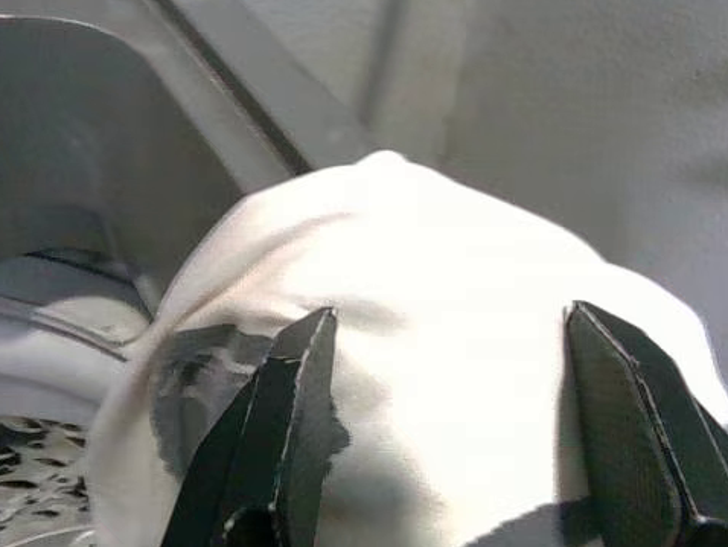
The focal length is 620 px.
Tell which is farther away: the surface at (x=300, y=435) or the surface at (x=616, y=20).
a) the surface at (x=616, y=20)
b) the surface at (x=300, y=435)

a)

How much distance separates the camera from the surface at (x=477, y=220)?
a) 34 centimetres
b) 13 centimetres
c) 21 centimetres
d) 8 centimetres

b)

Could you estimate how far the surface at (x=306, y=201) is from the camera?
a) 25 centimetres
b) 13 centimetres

b)

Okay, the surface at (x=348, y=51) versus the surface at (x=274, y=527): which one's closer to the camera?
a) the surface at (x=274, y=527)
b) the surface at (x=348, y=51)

a)

